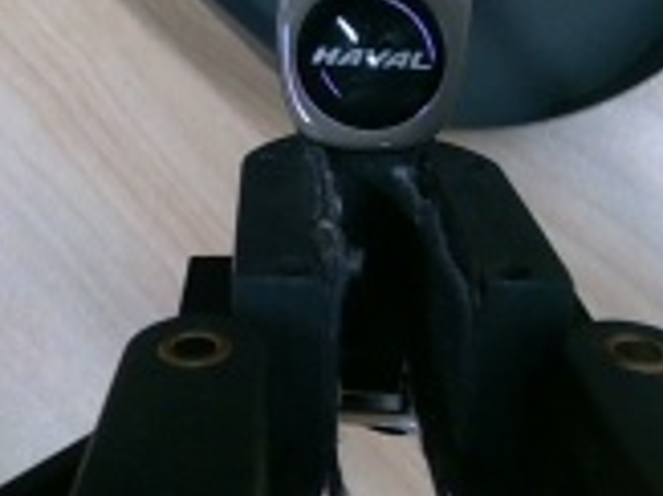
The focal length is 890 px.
Prompt: The spot at 95,26 is how far from the camera, in centimetres? Number only.
Response: 22.4

Prompt: Is the spot at 298,465 nearer to the camera than the spot at 608,172, or the other way round?
Response: spot at 298,465

Prompt: Could you check if the spot at 132,87 is closer to the camera than 50 centimetres?
Response: Yes

Prompt: What's the straight distance from the spot at 132,87 over to the spot at 95,26, in centimetres? Number only.
Response: 1.8

Prompt: Judging from the image, how far is the spot at 579,493 from the spot at 176,262, in centimetres? Number only.
Response: 17.0

Prompt: The spot at 213,103 or the spot at 579,493, farther from camera?
Response: spot at 213,103

Prompt: So is the spot at 176,262 further from the camera than 13 centimetres, would you say?
Response: Yes

